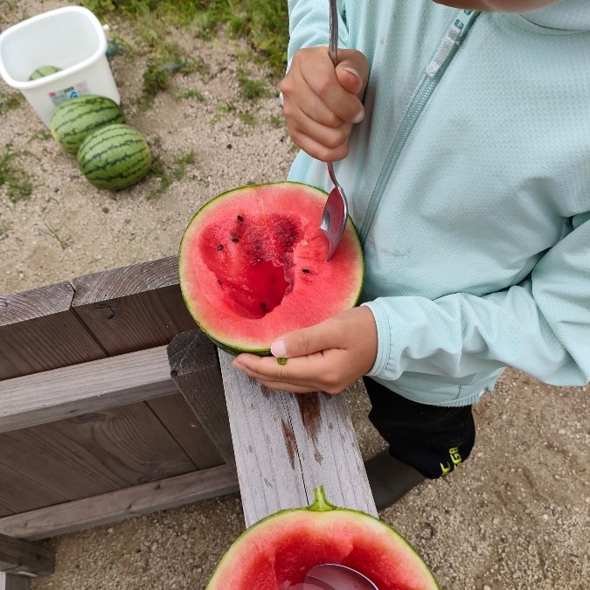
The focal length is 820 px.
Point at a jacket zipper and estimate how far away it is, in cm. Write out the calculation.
Position in the image: (417, 108)
Opposite edges: (361, 243), (466, 10)
Span in pixels = sqrt((466 - 361)^2 + (243 - 10)^2) = 256 px
Physical span ≈ 25.3 cm
Depth = focal length * physical span / span in pixels = 820 * 25.3 / 256 = 81.0 cm
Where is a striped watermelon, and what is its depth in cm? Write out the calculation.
Position in the image: (82, 119)
Opposite edges: (52, 134), (116, 103)
Span in pixels = sqrt((116 - 52)^2 + (134 - 103)^2) = 71 px
Physical span ≈ 15.5 cm
Depth = focal length * physical span / span in pixels = 820 * 15.5 / 71 = 179.0 cm
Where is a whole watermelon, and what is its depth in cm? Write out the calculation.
Position in the image: (114, 156)
Opposite edges: (78, 163), (149, 151)
Span in pixels = sqrt((149 - 78)^2 + (163 - 151)^2) = 72 px
Physical span ≈ 15.3 cm
Depth = focal length * physical span / span in pixels = 820 * 15.3 / 72 = 174.2 cm
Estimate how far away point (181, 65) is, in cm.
201.4
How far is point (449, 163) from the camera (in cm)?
82.4
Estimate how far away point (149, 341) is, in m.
0.99
